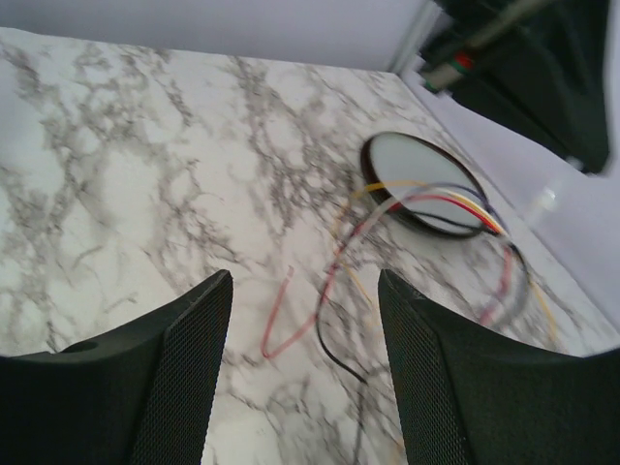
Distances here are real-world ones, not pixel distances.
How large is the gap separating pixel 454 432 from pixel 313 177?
0.438 metres

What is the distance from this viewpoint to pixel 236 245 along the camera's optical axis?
38.5cm

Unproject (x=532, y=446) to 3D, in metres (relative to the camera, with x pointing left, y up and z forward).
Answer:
(-0.030, -0.029, 0.051)

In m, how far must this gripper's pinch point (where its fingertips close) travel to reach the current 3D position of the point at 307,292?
0.234

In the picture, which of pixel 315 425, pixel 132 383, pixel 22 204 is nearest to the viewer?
pixel 132 383

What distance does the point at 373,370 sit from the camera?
349 millimetres

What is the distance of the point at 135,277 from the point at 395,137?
41.1 centimetres

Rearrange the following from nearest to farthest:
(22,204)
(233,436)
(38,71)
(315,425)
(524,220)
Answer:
(233,436)
(315,425)
(22,204)
(38,71)
(524,220)

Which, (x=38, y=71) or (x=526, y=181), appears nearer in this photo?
(x=38, y=71)

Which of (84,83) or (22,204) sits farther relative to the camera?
(84,83)

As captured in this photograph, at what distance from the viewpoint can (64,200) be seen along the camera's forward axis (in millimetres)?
349

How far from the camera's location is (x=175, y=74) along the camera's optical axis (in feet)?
1.746

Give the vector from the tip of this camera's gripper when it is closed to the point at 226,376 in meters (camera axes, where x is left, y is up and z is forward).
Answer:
(0.062, -0.095, 0.152)

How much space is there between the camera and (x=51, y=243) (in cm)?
32.0

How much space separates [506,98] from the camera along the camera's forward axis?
0.172m

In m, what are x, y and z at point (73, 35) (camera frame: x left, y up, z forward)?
(0.338, 0.281, 0.532)

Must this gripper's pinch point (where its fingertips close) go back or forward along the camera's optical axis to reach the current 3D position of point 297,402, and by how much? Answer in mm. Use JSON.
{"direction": "forward", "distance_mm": 159}

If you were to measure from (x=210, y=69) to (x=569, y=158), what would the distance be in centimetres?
52.2

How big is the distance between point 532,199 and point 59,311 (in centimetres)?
66.4

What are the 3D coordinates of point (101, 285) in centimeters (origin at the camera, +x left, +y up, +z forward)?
(17.4, -4.2, 31.2)

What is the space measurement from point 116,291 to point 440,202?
401mm

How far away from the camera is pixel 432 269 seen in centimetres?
46.1

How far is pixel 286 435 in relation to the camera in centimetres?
28.9

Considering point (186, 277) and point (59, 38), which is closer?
point (186, 277)

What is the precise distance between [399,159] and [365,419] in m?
0.356

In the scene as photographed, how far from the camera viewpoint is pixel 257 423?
0.288m

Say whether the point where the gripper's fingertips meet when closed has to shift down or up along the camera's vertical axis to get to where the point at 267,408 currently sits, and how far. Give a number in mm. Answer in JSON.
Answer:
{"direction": "down", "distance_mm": 119}
